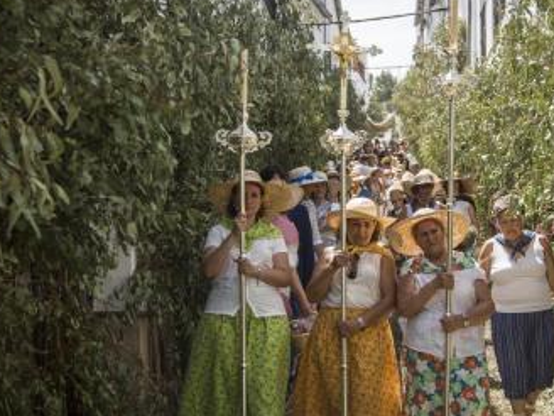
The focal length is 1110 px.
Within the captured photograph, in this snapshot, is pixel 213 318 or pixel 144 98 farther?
pixel 213 318

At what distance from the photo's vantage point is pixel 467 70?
17.1 m

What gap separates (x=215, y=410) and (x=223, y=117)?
64.0 inches

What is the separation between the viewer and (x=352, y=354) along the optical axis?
594cm

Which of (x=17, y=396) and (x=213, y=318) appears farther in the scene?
(x=213, y=318)

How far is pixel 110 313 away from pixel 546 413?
4.07 meters

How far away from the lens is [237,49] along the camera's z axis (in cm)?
440

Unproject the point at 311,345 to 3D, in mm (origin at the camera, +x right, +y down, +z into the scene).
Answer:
(190, 756, 6096)

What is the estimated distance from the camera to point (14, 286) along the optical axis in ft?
11.9

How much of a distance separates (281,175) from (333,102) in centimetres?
714

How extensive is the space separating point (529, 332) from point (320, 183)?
310 cm

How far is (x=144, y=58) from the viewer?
11.7ft

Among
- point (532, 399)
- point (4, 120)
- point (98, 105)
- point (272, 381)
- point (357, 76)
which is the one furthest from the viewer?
point (357, 76)

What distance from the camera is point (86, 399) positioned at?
14.2 feet

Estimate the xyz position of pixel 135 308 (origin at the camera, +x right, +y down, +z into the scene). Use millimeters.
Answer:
(-693, 496, 5563)

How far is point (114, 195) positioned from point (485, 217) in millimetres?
8339

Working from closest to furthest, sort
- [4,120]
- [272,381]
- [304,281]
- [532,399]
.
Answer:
[4,120]
[272,381]
[532,399]
[304,281]

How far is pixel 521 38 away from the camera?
7137 millimetres

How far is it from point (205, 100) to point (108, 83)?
2020mm

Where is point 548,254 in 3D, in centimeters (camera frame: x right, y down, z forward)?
(171, 29, 688)

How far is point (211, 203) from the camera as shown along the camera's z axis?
22.0 feet

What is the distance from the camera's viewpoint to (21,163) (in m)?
2.82

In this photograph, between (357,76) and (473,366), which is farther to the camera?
(357,76)
